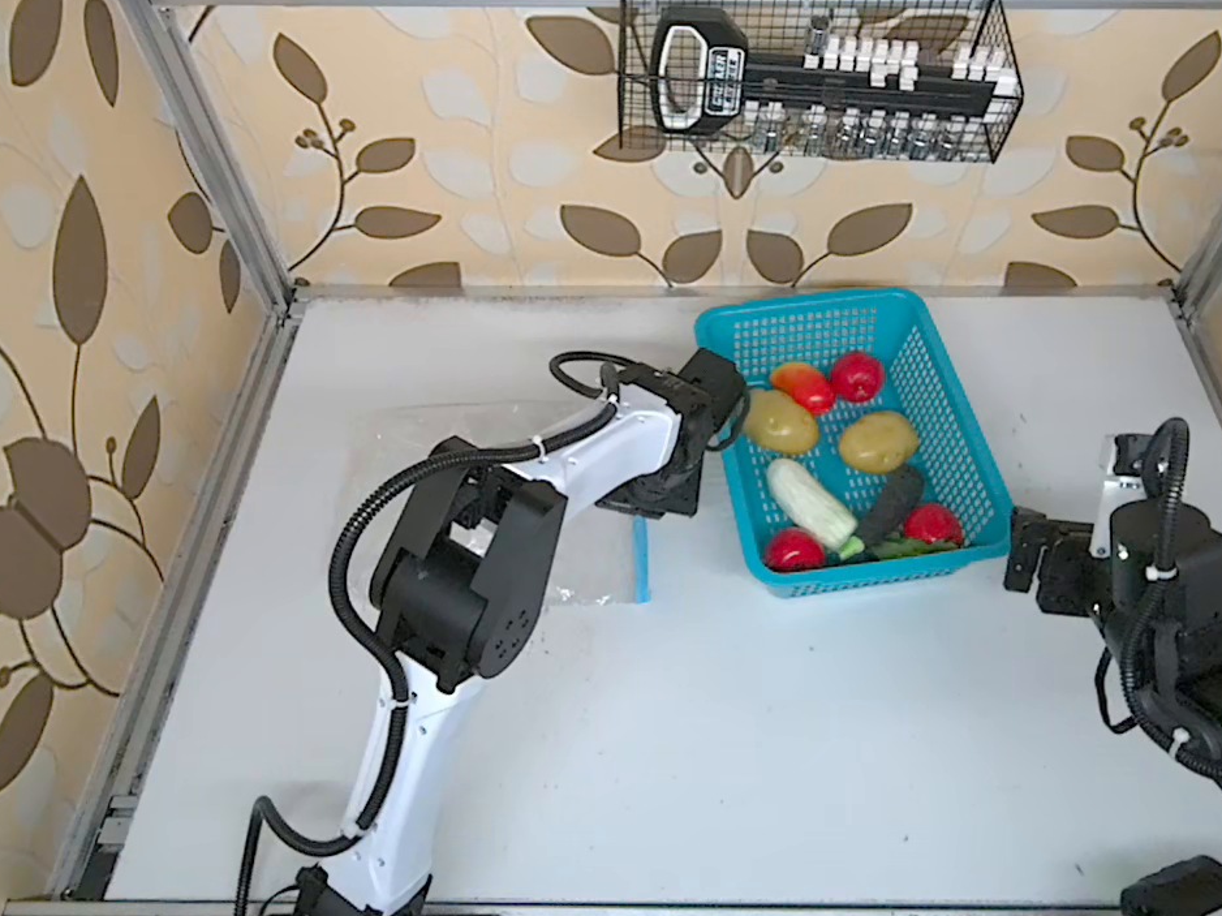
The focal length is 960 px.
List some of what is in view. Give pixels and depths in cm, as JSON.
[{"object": "black handled tool", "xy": [705, 72], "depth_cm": 84.7}]
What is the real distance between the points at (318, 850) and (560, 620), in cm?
33.9
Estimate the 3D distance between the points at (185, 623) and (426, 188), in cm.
54.1
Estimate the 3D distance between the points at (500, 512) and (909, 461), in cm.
55.7
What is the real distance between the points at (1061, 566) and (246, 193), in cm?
97.8
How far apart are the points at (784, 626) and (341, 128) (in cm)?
72.9
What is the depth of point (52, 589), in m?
0.850
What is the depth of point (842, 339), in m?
1.114
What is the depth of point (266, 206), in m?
1.167
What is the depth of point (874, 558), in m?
0.921
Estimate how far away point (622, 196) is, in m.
1.138
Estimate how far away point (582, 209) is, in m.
1.170
